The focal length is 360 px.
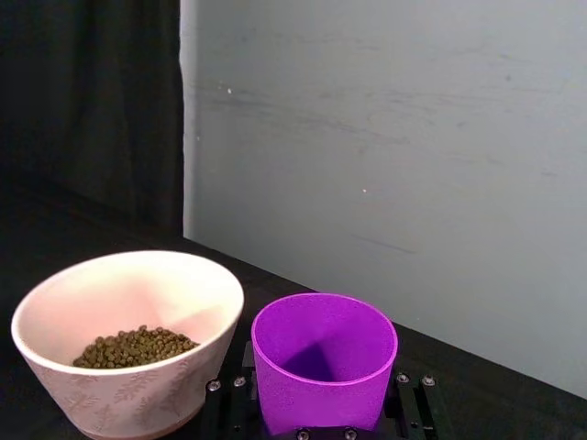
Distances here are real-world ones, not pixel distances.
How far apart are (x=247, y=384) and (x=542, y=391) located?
291mm

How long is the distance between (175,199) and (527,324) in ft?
2.433

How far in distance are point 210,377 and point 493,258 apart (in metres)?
0.527

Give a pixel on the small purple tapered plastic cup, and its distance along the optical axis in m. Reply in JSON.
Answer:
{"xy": [323, 362], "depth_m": 0.161}

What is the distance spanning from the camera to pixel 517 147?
527mm

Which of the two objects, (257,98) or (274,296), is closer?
(274,296)

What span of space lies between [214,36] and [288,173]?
0.323 metres

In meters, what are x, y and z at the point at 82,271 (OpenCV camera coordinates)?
(-0.153, 0.037, 0.260)

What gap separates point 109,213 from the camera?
1.807 ft

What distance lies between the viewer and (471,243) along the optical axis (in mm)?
598

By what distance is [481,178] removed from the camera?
563 mm

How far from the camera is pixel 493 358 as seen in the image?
63.9cm

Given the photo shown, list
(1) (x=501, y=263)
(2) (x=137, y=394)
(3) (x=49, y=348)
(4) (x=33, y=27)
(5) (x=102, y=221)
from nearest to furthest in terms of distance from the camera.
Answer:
(2) (x=137, y=394)
(3) (x=49, y=348)
(5) (x=102, y=221)
(1) (x=501, y=263)
(4) (x=33, y=27)

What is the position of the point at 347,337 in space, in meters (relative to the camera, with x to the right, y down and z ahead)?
(0.023, 0.051, 0.156)

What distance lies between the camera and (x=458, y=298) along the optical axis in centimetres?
63.7

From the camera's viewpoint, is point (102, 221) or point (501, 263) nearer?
point (102, 221)

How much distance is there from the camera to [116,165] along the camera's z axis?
0.784m

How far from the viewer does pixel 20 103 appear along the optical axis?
678 millimetres
